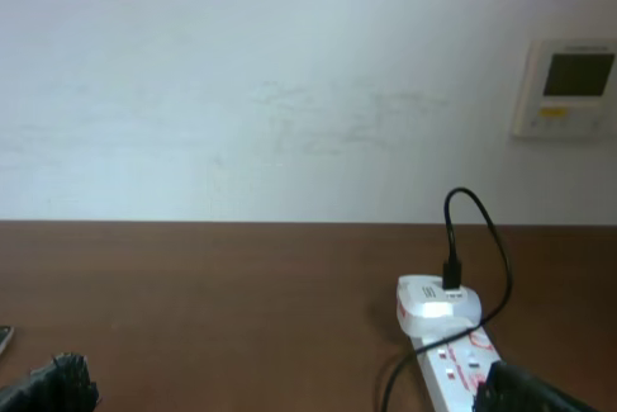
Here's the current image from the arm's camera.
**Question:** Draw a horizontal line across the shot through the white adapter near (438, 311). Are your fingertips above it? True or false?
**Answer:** False.

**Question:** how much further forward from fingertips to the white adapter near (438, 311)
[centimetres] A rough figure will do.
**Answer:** Something like 22 centimetres.

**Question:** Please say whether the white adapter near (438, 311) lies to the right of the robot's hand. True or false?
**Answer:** True.

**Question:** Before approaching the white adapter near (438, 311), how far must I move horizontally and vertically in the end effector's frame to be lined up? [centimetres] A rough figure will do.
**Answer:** It's 13 centimetres right and 14 centimetres down in the gripper's frame.

